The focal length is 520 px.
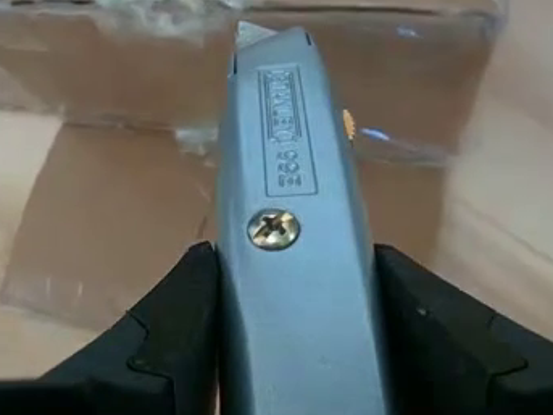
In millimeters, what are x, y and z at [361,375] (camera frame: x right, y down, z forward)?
(13, 25, 79)

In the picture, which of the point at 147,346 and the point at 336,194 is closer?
the point at 147,346

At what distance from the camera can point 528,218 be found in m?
0.22

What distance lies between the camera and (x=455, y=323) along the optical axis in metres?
0.07

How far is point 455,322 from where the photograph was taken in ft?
0.24

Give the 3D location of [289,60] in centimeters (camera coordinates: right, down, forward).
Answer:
(0.3, -3.4, 11.9)

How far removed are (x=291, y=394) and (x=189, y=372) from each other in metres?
0.02

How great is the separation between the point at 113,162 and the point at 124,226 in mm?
38

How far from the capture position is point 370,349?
0.267 ft

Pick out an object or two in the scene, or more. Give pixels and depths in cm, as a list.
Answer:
- grey metal utility knife (284,197): 9.6 cm

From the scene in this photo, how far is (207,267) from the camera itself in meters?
0.09

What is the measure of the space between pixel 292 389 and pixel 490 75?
214mm

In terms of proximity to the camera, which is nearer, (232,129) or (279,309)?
(279,309)

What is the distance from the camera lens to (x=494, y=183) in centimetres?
22.9

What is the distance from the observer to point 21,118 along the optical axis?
293mm

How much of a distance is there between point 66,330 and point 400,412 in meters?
0.20

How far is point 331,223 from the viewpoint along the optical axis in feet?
0.30

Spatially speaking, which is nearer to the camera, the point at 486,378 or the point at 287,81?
the point at 486,378
